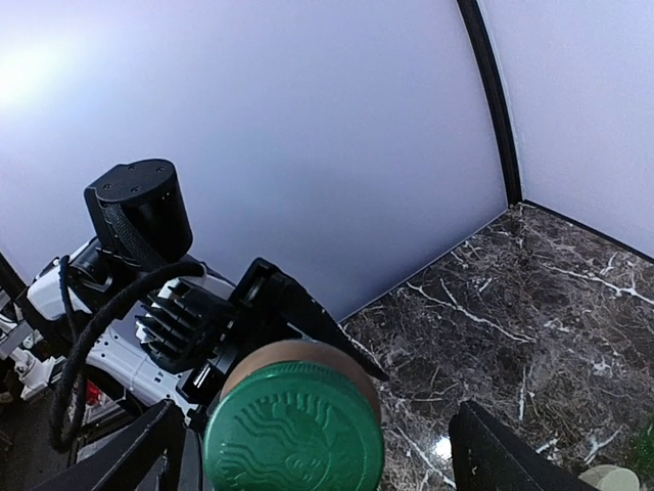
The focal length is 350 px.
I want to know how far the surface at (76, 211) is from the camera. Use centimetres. Approximately 47.7 cm
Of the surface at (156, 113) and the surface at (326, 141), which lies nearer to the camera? The surface at (156, 113)
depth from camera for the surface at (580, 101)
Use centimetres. Approximately 45.8 cm
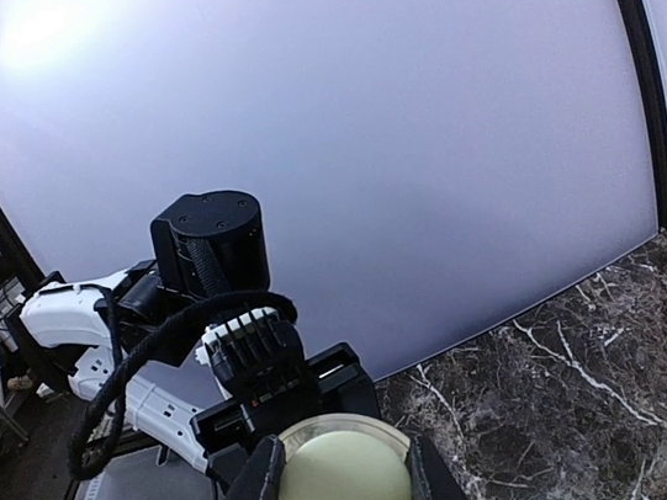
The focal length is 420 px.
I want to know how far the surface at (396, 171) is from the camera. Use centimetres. Approximately 54.3 cm
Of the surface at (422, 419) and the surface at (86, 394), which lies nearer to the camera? The surface at (86, 394)
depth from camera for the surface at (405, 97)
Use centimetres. Approximately 50.5 cm
